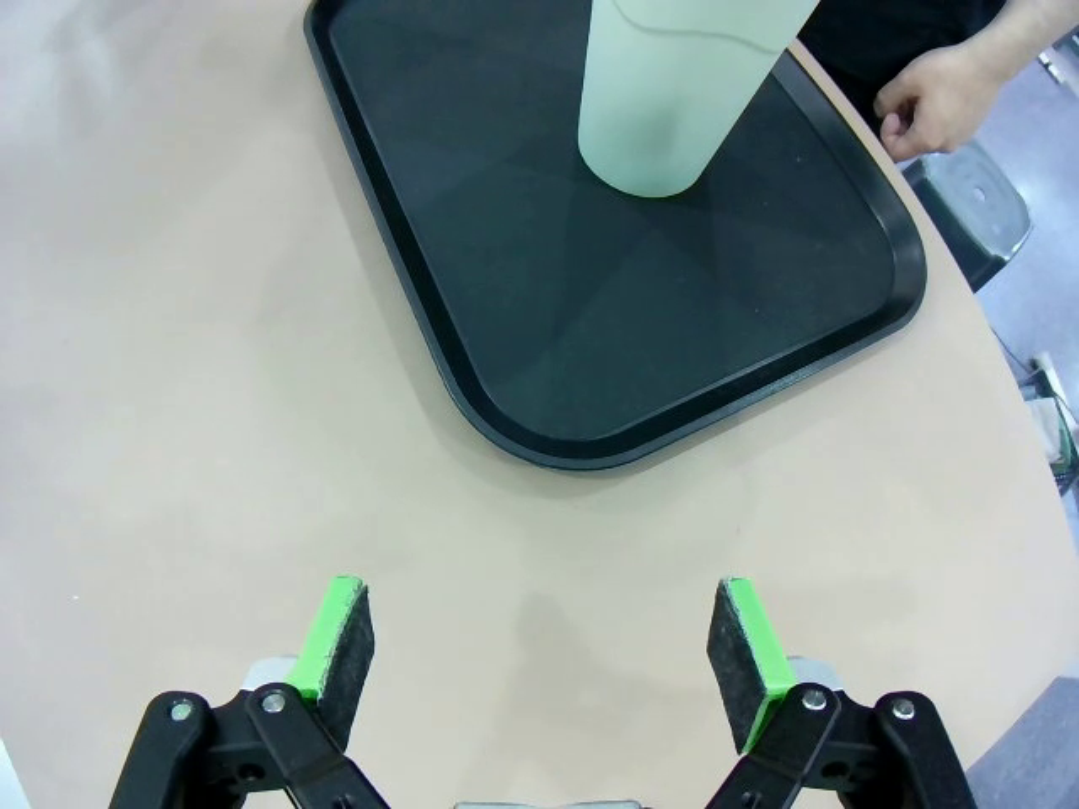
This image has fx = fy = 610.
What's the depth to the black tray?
It's about 267 mm away.

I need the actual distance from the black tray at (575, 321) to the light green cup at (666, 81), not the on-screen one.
They're about 110 mm apart.

